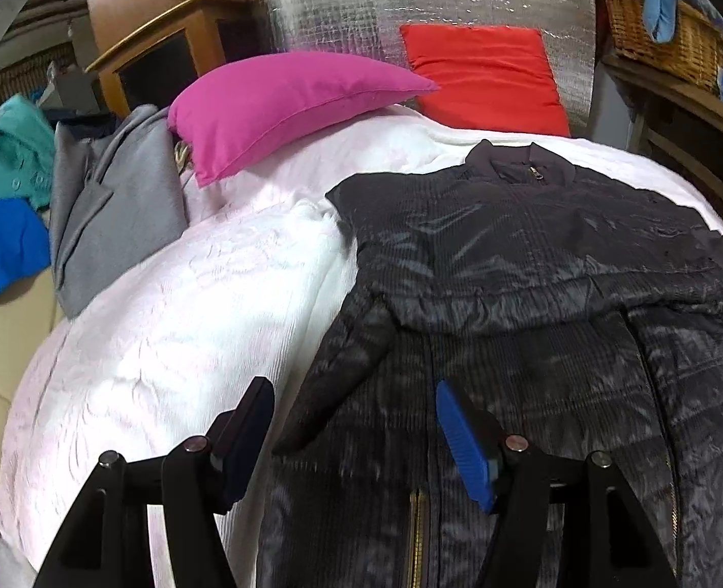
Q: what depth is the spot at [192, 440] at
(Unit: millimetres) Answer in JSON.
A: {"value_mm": 70}
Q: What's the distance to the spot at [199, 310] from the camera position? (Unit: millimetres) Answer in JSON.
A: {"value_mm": 278}
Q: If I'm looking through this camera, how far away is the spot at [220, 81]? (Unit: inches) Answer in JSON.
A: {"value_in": 13.9}
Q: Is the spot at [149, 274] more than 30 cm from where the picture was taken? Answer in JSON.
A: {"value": true}
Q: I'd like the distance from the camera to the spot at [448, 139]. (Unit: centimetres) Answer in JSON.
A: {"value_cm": 49.4}
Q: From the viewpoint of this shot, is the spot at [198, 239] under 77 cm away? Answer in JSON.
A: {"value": true}
